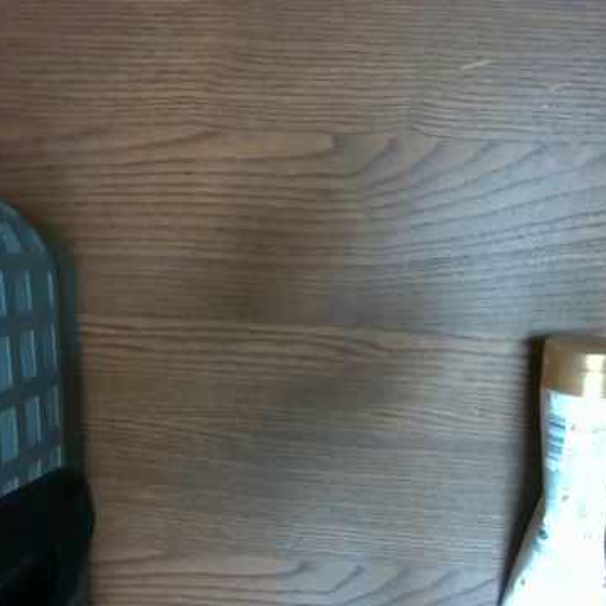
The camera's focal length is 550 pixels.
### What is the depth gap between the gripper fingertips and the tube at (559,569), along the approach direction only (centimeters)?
Roughly 14.9 centimeters.

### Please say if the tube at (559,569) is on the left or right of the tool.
Right, as far as I can tell.

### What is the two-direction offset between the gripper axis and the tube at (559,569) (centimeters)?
It's 11.1 centimeters right and 21.1 centimeters down.

